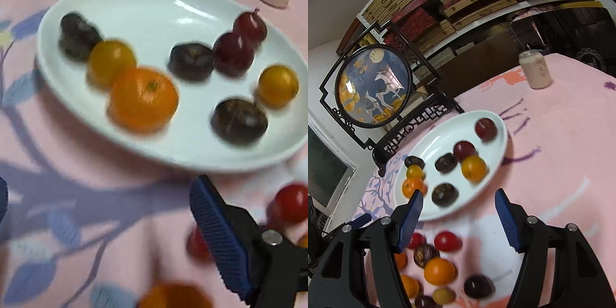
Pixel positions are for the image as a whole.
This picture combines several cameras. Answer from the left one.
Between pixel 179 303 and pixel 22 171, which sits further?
pixel 22 171

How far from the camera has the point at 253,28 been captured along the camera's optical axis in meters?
0.258

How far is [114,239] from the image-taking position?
0.167 m

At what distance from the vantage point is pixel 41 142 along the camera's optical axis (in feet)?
0.625

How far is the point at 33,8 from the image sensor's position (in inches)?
11.15

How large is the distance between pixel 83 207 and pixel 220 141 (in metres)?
0.109

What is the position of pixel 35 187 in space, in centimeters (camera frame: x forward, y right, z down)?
(17.2, -7.2, 2.3)

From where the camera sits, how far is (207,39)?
0.976ft

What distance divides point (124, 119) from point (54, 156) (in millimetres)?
53

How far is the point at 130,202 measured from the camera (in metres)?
0.182

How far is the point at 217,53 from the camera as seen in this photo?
25.2 cm

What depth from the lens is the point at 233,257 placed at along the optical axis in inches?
3.34

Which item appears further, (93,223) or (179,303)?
(93,223)

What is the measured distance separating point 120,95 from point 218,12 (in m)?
0.208

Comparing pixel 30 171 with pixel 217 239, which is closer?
pixel 217 239

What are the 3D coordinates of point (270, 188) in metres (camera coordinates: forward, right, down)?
(0.210, 0.089, 0.028)

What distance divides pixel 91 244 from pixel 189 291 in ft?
0.204

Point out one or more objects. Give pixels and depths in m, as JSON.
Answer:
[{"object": "white oval plate", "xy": [145, 13], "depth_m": 0.297}, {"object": "red tomato", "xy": [294, 203], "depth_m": 0.175}]
